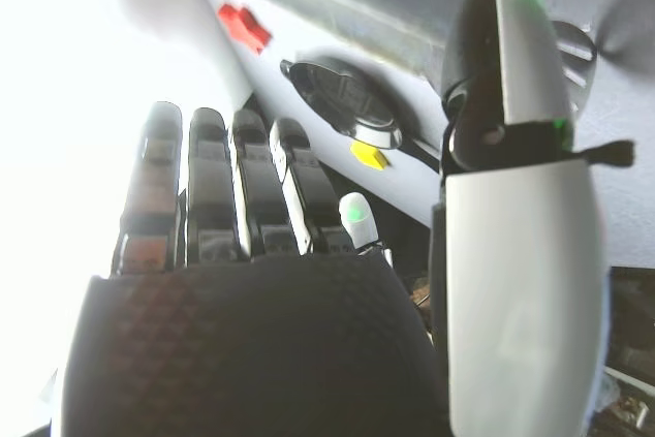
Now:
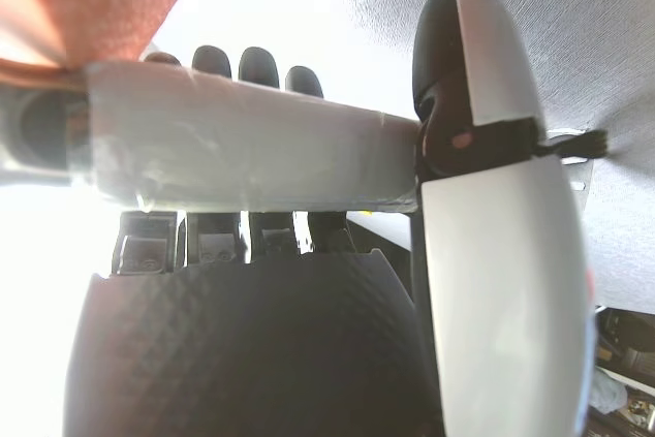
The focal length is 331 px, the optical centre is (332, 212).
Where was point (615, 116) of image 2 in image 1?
[616, 6]
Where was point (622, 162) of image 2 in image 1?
[621, 65]
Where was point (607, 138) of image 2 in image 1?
[610, 36]
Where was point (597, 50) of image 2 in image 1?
out of view
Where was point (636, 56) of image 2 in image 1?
out of view
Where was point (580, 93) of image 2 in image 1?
out of view
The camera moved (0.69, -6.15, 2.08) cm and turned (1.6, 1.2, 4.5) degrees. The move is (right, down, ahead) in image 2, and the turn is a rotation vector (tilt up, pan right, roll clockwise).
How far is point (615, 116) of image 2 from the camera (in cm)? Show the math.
In image 1: (616, 6)
Lens distortion: too large to triangulate
Estimated depth ≈ 12.4 cm
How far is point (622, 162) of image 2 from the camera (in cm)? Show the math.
In image 1: (621, 65)
Lens distortion: too large to triangulate
Estimated depth ≈ 14.6 cm
